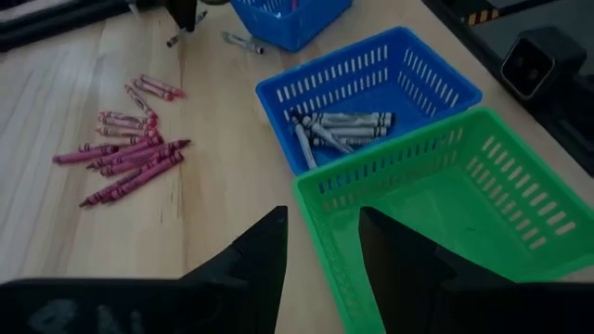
[request] Nudging the bright green basket near [457, 179] so it sits further from the image's vertical centre line means moving it which way, right or left?
[A] right [B] left
[reply] [A] right
[request] To slide the bright green basket near [457, 179] away from the centre of the photo, which side of it should you push on, right or left?
[A] left [B] right
[reply] [A] left
